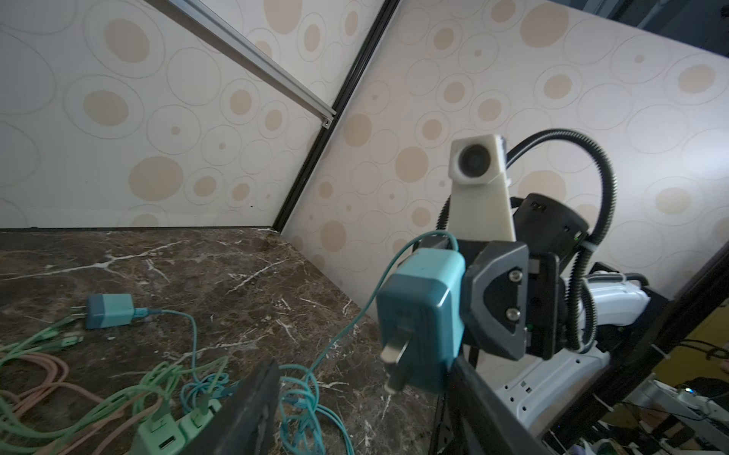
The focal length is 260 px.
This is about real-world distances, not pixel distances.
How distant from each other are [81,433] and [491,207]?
39.9 centimetres

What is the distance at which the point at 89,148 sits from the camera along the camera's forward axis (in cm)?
45.1

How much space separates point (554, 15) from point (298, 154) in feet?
2.603

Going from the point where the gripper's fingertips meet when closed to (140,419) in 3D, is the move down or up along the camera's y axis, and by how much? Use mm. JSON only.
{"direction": "down", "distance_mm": 130}

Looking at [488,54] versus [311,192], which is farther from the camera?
[311,192]

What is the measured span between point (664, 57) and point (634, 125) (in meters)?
0.144

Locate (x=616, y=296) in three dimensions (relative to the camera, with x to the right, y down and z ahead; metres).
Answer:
(0.338, 0.085, 0.337)

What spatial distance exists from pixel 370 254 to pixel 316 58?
0.570 meters

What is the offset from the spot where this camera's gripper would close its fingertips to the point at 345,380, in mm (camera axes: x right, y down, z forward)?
(-30, 239, 421)

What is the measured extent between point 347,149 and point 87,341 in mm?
744

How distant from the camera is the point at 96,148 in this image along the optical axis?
0.457m

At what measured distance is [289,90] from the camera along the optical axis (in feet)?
2.254

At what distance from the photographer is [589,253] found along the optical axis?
0.201 m

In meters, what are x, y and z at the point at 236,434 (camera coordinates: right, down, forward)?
(-0.032, 0.049, 0.064)

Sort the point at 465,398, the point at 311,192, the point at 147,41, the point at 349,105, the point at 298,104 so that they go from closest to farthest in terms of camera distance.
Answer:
the point at 465,398, the point at 147,41, the point at 298,104, the point at 349,105, the point at 311,192

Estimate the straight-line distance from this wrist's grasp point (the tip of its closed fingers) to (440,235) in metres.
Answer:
0.126

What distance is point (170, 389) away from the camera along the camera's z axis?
0.315 metres

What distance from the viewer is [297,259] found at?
2.682 feet

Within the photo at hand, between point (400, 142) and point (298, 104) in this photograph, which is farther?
point (400, 142)

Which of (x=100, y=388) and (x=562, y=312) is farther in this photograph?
(x=100, y=388)

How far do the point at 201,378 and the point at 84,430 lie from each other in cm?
14.0

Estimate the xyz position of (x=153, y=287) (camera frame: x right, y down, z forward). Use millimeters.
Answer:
(-367, 99, 450)

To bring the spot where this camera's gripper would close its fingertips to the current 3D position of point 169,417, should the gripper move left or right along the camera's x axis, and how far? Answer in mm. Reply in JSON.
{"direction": "left", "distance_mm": 188}

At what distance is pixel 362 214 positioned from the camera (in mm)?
867

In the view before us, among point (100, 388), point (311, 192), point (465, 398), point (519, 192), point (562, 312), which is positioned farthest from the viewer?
point (311, 192)

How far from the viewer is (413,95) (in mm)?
793

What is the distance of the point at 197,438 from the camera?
0.060 meters
